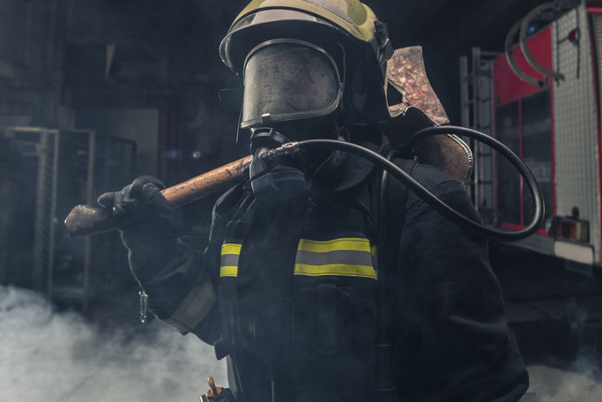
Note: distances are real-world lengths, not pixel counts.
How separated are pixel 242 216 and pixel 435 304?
2.05 feet

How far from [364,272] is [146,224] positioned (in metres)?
0.74

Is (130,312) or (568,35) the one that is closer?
(568,35)

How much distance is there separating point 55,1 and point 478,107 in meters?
7.50

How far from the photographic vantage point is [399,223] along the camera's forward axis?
3.70 ft

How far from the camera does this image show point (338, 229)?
1.14 m

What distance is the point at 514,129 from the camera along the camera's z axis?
18.2 feet

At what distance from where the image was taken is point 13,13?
7297 mm

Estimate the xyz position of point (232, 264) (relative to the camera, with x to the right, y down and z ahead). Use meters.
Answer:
(-0.20, 0.19, 1.26)

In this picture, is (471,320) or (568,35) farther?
(568,35)

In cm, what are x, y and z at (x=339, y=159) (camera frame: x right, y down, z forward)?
(11, -12, 121)

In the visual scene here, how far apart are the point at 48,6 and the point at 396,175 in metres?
8.86

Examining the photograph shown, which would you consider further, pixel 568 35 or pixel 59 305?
pixel 59 305

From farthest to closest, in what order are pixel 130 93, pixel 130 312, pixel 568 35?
pixel 130 93
pixel 130 312
pixel 568 35

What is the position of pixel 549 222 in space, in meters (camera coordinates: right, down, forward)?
(2.70, 0.24, 4.61)

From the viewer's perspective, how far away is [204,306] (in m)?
1.49

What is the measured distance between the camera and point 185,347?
4564 mm

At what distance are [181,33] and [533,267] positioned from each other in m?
8.49

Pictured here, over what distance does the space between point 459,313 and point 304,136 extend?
0.63 meters

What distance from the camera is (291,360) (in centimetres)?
112

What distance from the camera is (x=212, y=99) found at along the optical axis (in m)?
8.79

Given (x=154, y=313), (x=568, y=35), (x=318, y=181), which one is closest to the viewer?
(x=318, y=181)

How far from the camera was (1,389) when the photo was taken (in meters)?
3.69
